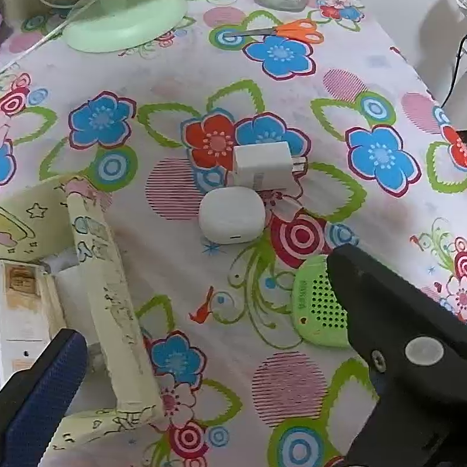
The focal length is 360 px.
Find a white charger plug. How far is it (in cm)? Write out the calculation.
Position in the image: (263, 167)
Edges: (233, 168), (294, 164)
Size in pixels = √((294 - 233)² + (168 - 164)²) = 61 px
Actual size ≈ 5.0 cm
Depth = focal length × actual size / size in pixels = 360 × 5.0 / 61 = 29.5 cm
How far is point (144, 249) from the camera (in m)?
0.289
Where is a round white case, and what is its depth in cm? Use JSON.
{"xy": [231, 216], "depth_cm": 28.0}
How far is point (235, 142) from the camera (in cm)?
33.4
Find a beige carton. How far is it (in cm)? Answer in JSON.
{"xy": [23, 316], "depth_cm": 22.8}
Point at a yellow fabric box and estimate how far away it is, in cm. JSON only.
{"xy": [105, 292], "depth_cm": 18.4}
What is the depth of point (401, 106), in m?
0.360
